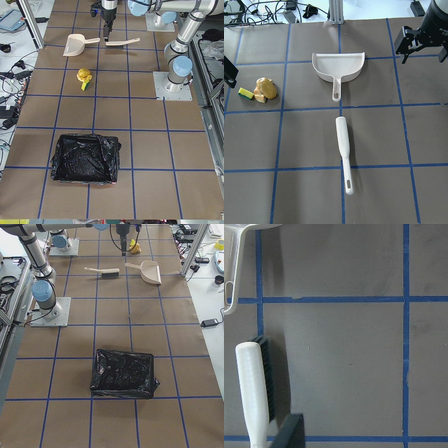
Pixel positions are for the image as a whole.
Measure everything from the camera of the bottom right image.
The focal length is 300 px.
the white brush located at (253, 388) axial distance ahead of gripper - 11.5 inches.
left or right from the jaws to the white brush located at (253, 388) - Left.
